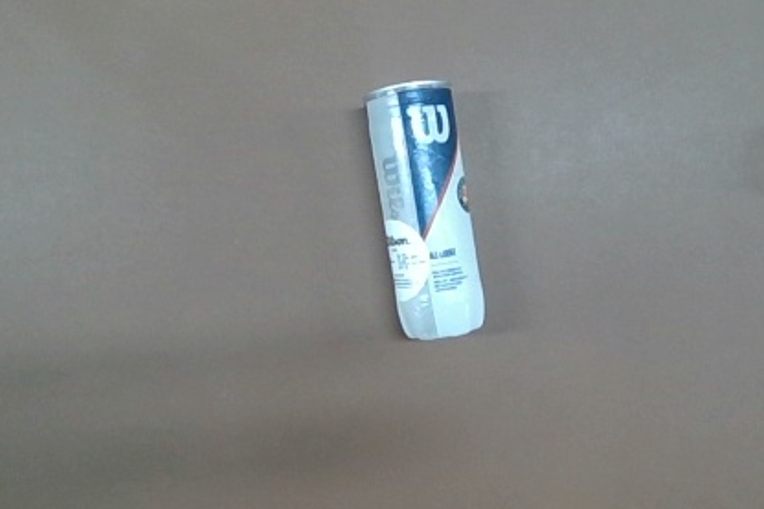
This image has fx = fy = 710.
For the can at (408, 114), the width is seven centimetres.
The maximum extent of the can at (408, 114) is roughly twenty-one centimetres.
